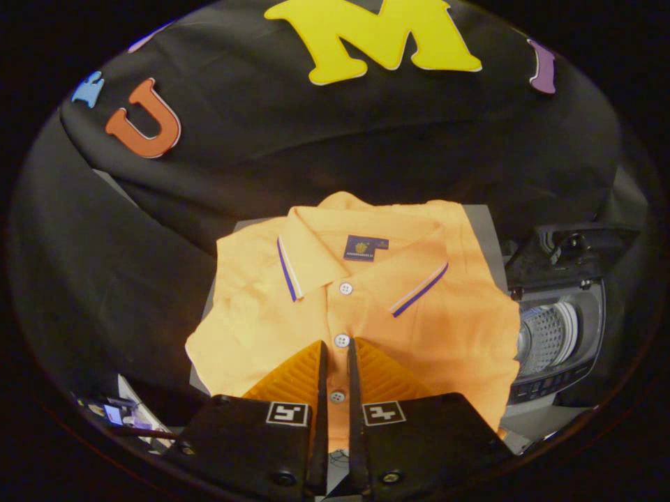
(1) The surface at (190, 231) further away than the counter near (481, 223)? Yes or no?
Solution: yes
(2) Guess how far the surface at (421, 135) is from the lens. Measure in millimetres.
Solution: About 431 millimetres.
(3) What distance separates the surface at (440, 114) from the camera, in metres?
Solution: The surface at (440, 114) sits about 0.366 metres away.
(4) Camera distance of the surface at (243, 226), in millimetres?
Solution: I'd say 338 millimetres.
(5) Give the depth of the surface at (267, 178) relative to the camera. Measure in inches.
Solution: It's 22.9 inches away.
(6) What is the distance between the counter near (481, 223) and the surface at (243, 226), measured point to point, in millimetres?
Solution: It's about 329 millimetres.
